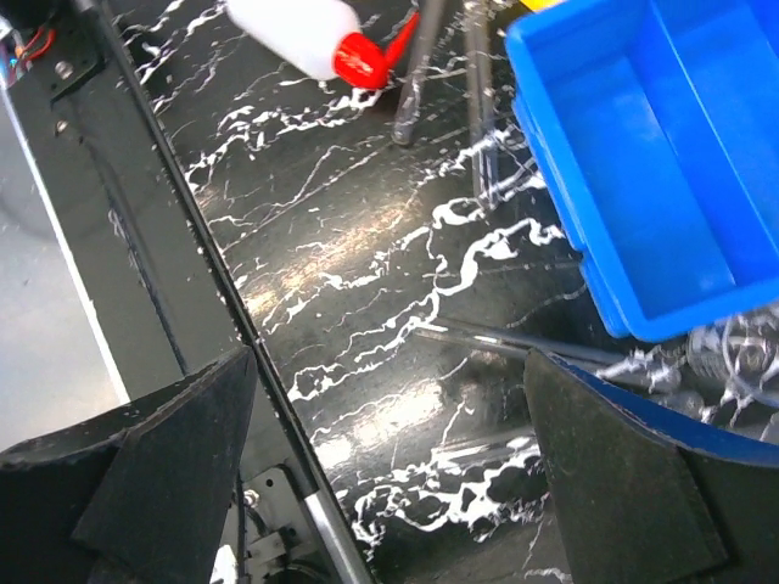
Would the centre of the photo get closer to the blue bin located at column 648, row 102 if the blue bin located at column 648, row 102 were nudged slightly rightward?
no
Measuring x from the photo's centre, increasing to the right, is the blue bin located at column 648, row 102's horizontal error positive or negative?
positive
